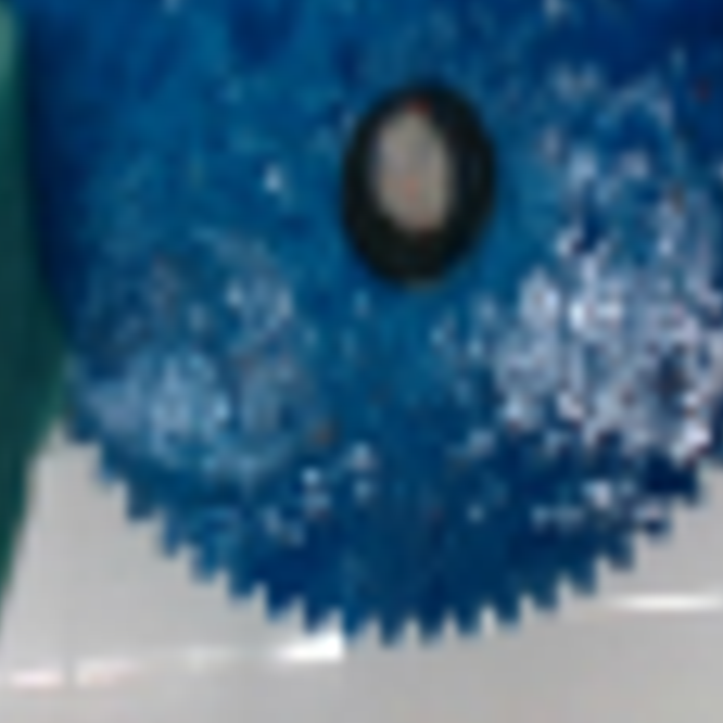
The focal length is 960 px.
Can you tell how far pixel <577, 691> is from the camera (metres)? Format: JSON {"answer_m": 0.281}
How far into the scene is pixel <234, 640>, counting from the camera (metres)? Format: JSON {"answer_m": 0.267}
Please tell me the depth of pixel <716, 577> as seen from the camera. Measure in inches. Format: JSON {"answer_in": 10.5}
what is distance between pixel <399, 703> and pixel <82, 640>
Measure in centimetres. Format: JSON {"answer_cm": 9.6}
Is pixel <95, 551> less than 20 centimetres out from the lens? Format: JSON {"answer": false}
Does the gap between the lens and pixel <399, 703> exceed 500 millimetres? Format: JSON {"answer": false}
